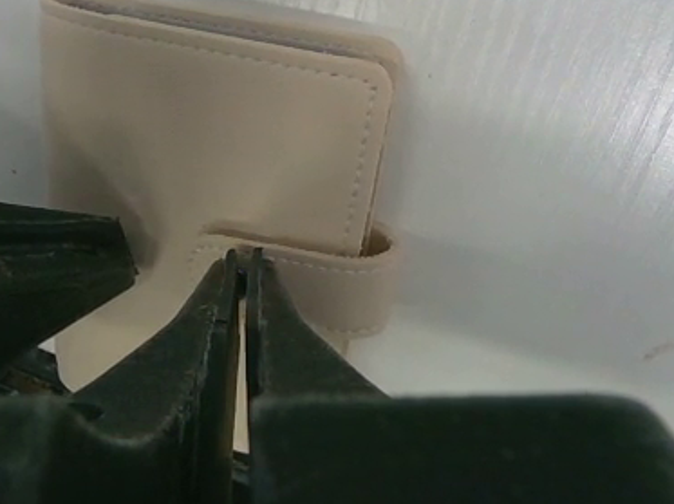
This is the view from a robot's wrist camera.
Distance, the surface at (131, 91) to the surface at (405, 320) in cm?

8.2 centimeters

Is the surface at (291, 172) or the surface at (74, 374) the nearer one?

The surface at (291, 172)

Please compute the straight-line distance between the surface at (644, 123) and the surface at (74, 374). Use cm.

15.6 centimeters

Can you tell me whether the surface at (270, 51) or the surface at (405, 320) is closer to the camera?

The surface at (270, 51)

